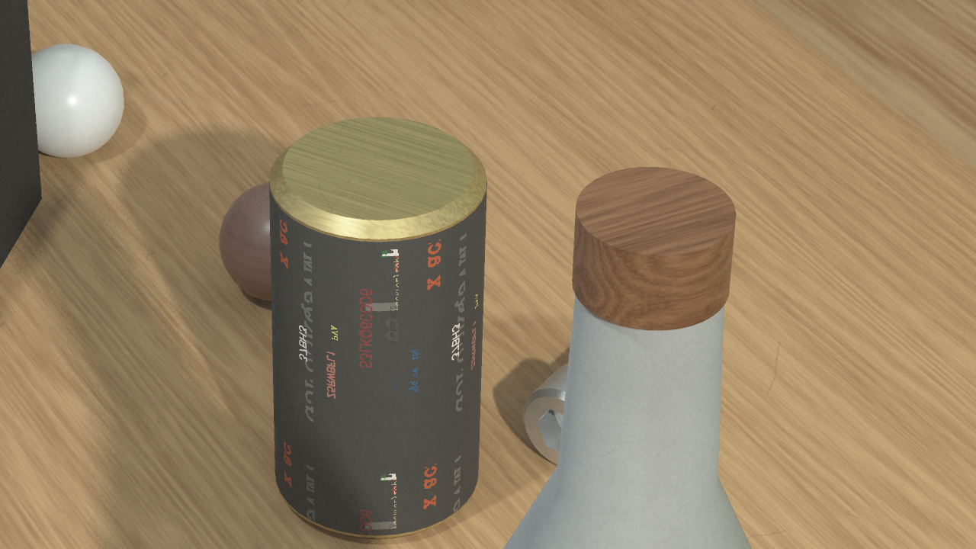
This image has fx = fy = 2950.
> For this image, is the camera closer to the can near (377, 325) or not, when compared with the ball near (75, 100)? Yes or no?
yes
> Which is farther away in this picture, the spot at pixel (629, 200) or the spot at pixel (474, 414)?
the spot at pixel (474, 414)
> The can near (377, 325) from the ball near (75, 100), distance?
around 9.9 inches
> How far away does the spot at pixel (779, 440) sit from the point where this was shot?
around 38.8 inches
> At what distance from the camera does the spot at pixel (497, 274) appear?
around 41.8 inches
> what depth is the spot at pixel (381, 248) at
around 34.2 inches
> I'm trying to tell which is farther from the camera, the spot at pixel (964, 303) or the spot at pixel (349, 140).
the spot at pixel (964, 303)
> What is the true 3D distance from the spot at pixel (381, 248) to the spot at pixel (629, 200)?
around 12.6 inches
